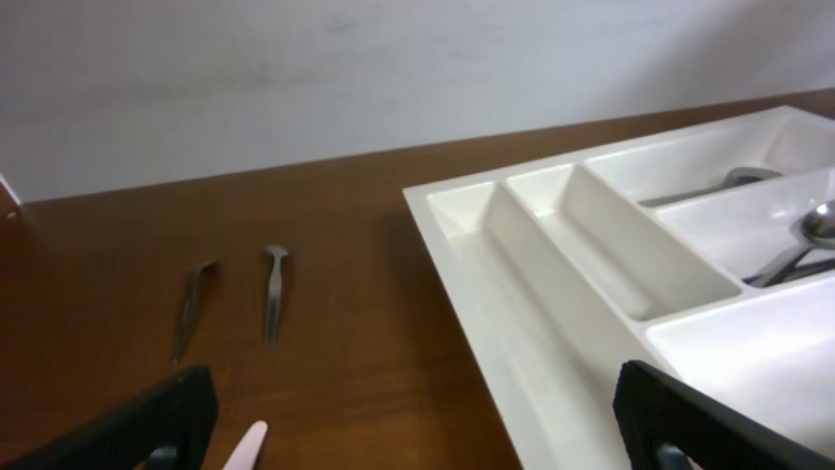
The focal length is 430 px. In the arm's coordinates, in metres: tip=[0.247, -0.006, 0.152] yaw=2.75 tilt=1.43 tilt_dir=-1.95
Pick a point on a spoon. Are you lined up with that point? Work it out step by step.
Spoon: pixel (813, 221)
Spot straight below the gripper: below the image
Error right in the image ≈ 0.316 m
Error up in the image ≈ 0.239 m
Image right, in the arm's axes = (cos(yaw), sin(yaw)) = (cos(2.75), sin(2.75)) = (-0.924, 0.382)
Image up, in the arm's axes = (-sin(yaw), cos(yaw)) = (-0.382, -0.924)
Move = error right · image right + error up · image up = 0.316 · (-0.924, 0.382) + 0.239 · (-0.382, -0.924) = (-0.383, -0.100) m
New position = tip + move = (0.247, -0.006) + (-0.383, -0.100) = (-0.136, -0.106) m
Length of the move = √((-0.383)² + (-0.100)²) = 0.396 m
Lined up (within 0.02 m)? 0.396 ≥ 0.02, so no
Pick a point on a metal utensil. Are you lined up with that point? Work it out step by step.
Metal utensil: pixel (277, 250)
Spot straight below the gripper: below the image
Error right in the image ≈ -0.163 m
Error up in the image ≈ 0.288 m
Image right, in the arm's axes = (cos(yaw), sin(yaw)) = (cos(2.75), sin(2.75)) = (-0.924, 0.382)
Image up, in the arm's axes = (-sin(yaw), cos(yaw)) = (-0.382, -0.924)
Move = error right · image right + error up · image up = -0.163 · (-0.924, 0.382) + 0.288 · (-0.382, -0.924) = (0.041, -0.328) m
New position = tip + move = (0.247, -0.006) + (0.041, -0.328) = (0.288, -0.334) m
Length of the move = √(0.041² + (-0.328)²) = 0.331 m
Lined up (within 0.02 m)? 0.331 ≥ 0.02, so no
